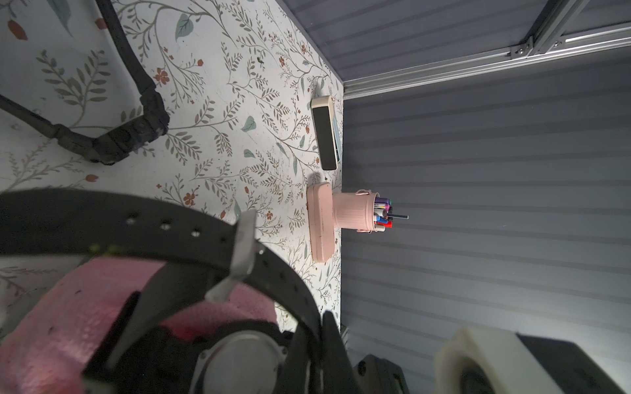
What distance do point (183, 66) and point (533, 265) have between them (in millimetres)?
761

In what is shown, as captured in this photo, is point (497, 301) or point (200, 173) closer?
point (200, 173)

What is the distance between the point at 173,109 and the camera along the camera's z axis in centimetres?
22.2

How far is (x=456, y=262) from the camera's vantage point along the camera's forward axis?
586 millimetres

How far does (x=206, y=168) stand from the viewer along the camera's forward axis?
0.844ft

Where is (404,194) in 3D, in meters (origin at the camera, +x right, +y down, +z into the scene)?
(0.260, -0.007, 0.645)

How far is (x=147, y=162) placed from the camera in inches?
7.96

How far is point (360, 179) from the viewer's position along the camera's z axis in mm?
703

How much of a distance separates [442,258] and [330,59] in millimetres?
584

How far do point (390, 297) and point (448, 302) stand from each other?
148 millimetres

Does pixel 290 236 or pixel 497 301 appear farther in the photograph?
pixel 497 301

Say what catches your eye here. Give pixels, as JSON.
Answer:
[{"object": "watch", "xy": [239, 362]}]

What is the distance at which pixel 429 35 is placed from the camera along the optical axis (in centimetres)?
48.7

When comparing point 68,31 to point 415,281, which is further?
point 415,281

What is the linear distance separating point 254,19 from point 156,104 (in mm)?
231

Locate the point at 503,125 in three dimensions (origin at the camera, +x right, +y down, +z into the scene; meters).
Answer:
(0.465, -0.164, 0.543)

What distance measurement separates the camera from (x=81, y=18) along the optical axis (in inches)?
6.36

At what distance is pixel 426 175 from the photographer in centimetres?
61.9
